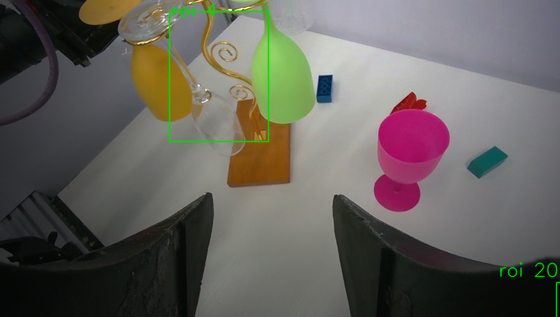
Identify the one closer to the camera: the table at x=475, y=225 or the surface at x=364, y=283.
The surface at x=364, y=283 is closer.
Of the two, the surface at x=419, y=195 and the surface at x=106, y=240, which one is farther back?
The more distant is the surface at x=106, y=240.
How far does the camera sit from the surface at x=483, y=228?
43.0cm or so.
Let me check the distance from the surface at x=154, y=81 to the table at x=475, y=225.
The distance is about 51.8cm.
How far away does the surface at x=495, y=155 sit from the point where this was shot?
Somewhere near 45.9cm.
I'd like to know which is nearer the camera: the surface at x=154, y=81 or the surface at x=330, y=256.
The surface at x=154, y=81 is closer to the camera.
